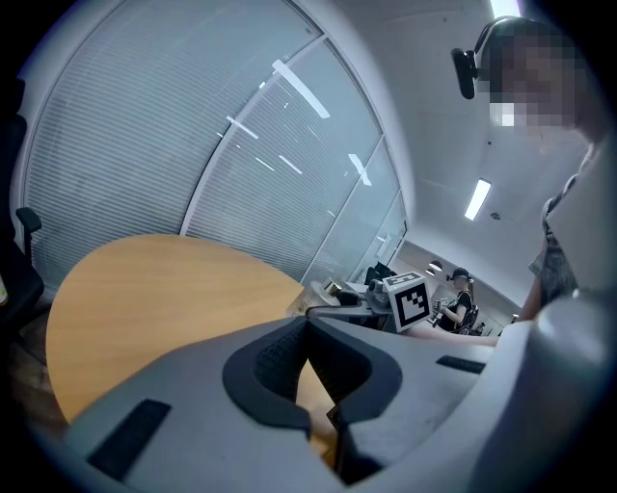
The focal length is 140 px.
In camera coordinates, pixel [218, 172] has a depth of 0.64 m.
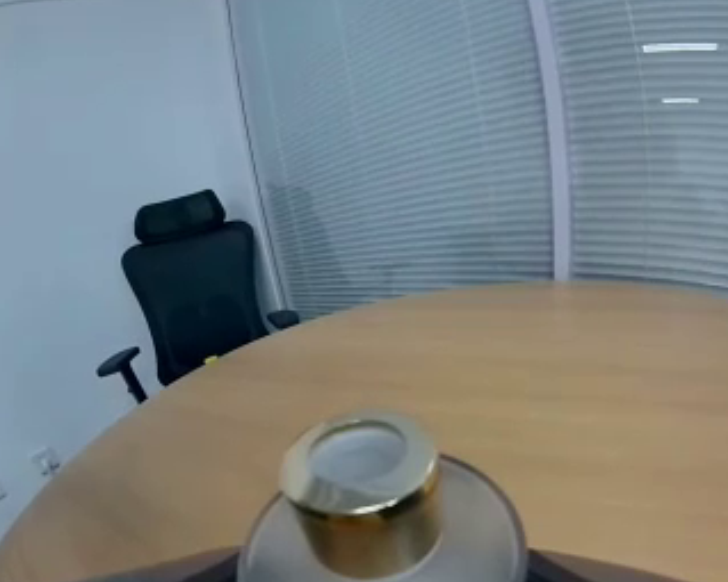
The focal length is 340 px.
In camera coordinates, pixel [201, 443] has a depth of 0.25 m.
